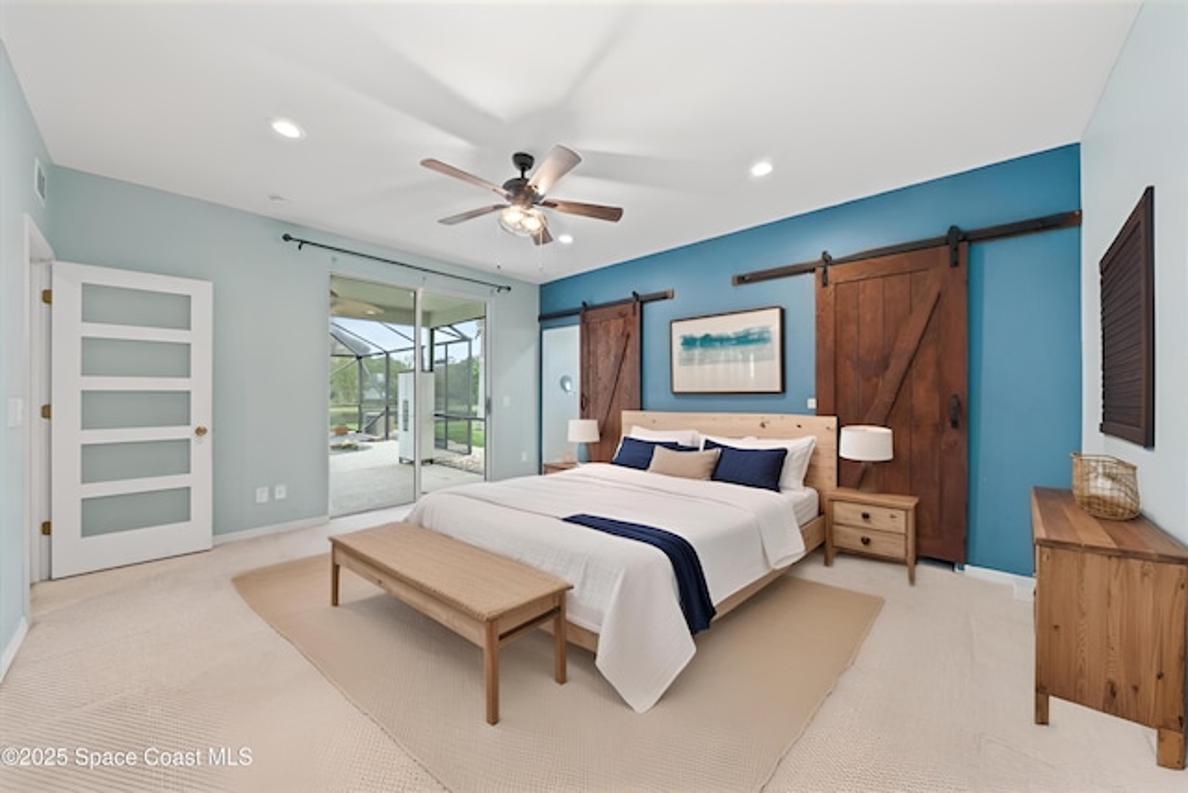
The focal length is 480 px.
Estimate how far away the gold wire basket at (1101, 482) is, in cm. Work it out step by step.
Endpoints: (1071, 487), (1138, 487)
Real span ≈ 27.7 cm
Apparent span = 1138 - 1071 = 67 px
Depth = focal length · real span / apparent span = 480 · 27.7 / 67 = 198.4 cm
